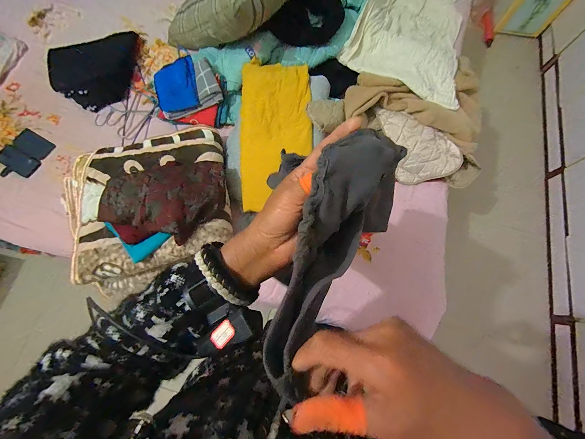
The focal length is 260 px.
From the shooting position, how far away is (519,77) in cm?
184.5

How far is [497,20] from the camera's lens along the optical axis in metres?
1.893

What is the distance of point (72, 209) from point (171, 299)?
2.874 ft

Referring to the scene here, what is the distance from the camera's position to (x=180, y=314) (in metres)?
0.263

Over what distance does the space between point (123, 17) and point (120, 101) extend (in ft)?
1.823

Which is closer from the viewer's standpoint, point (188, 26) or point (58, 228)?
point (188, 26)

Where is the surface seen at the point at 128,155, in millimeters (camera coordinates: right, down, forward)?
(-584, -228, 916)

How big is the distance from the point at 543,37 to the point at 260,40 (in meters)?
2.123

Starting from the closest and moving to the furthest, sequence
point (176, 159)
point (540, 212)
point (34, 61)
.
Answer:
point (176, 159)
point (34, 61)
point (540, 212)

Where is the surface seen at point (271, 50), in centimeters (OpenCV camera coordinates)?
(-8.5, -67.0, 101.7)

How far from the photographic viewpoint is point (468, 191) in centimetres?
186.1

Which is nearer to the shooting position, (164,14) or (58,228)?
(58,228)

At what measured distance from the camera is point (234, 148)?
964 mm

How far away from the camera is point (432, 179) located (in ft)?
3.341

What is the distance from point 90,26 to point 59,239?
98.5 centimetres

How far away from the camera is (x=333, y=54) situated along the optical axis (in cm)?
103.2

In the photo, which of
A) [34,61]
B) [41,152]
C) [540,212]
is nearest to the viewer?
[41,152]

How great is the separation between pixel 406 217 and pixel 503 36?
201.1 centimetres

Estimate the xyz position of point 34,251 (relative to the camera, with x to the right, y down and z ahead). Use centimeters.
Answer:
(-118.1, 14.8, 117.7)

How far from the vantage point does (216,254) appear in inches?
10.58

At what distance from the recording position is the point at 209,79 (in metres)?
1.002

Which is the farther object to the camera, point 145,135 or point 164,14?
point 164,14

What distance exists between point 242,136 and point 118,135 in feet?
1.645
